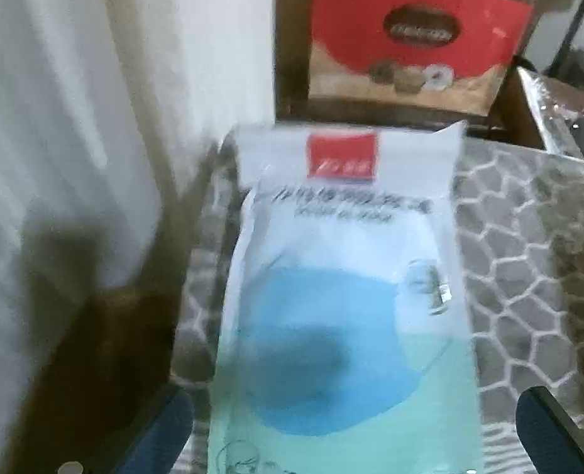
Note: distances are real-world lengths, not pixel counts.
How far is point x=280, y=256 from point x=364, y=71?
47.9cm
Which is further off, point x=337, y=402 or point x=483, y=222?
point x=483, y=222
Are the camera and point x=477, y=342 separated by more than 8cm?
yep
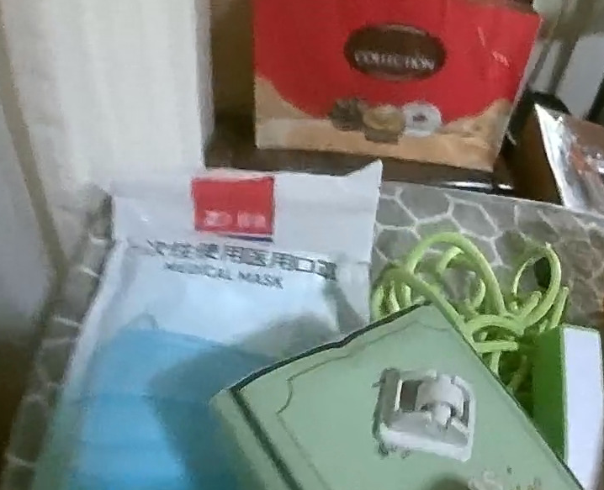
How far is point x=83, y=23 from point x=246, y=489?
28.9cm
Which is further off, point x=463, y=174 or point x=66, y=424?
point x=463, y=174
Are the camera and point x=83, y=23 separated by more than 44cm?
nope
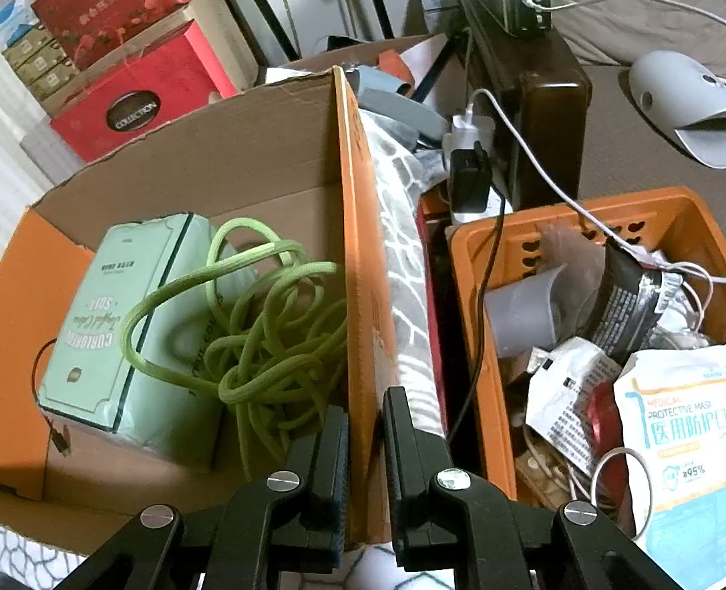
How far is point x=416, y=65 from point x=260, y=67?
46.1cm
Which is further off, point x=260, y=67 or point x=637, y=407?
point x=260, y=67
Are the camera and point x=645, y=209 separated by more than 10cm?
yep
